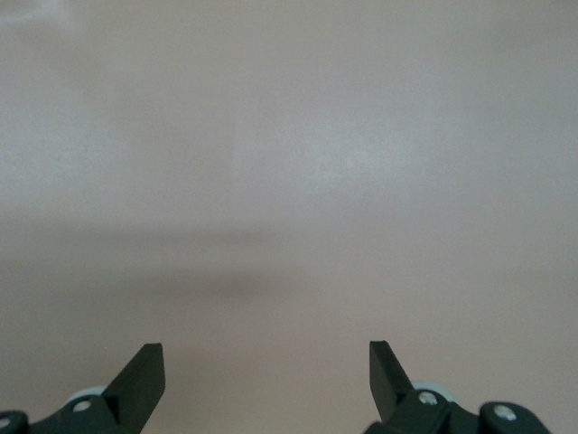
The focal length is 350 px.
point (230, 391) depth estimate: 65 centimetres
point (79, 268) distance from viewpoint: 63 centimetres
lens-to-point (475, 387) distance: 64 centimetres
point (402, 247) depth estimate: 62 centimetres
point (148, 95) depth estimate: 60 centimetres
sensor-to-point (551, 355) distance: 64 centimetres
